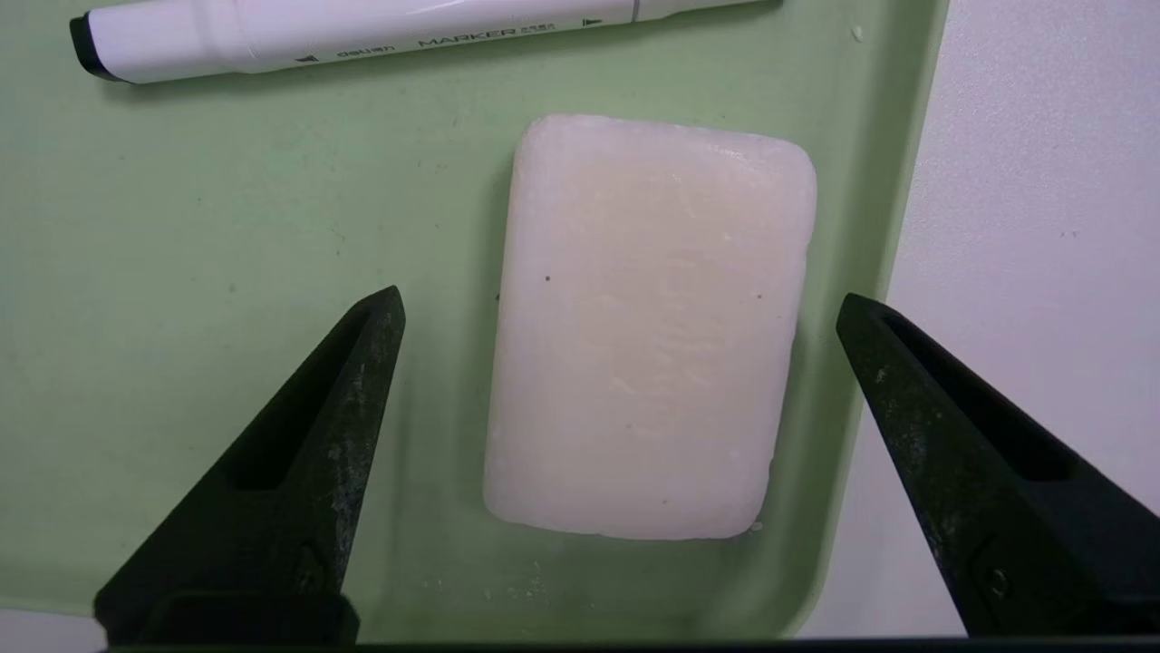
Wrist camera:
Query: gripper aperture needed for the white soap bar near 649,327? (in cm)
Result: 5.9
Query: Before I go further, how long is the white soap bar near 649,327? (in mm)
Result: 84
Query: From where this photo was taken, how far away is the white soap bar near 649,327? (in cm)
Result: 11.5
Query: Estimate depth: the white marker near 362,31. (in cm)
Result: 12.0
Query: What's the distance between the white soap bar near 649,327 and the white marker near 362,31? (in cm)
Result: 8.5
